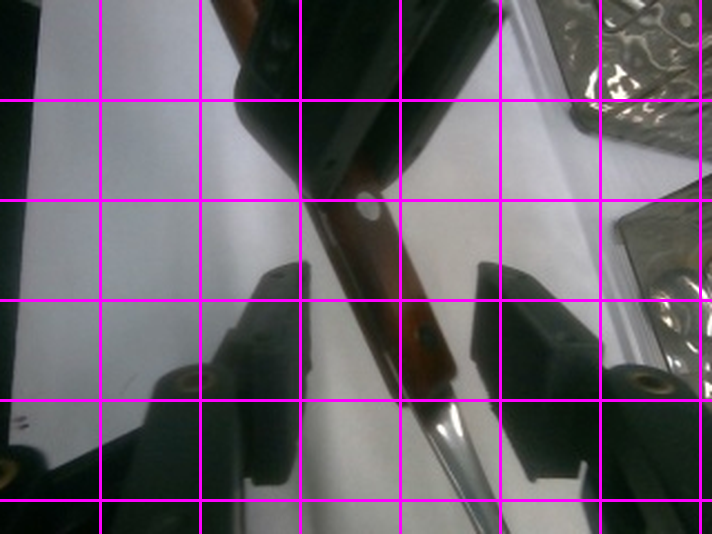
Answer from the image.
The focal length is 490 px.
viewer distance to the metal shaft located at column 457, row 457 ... 9.1 cm
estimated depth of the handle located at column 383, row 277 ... 8.8 cm
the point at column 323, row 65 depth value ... 7.0 cm
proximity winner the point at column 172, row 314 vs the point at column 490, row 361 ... the point at column 490, row 361
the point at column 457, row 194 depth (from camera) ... 19.4 cm
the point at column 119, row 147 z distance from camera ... 13.3 cm
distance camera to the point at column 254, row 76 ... 7.9 cm
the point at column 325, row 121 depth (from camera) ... 7.3 cm
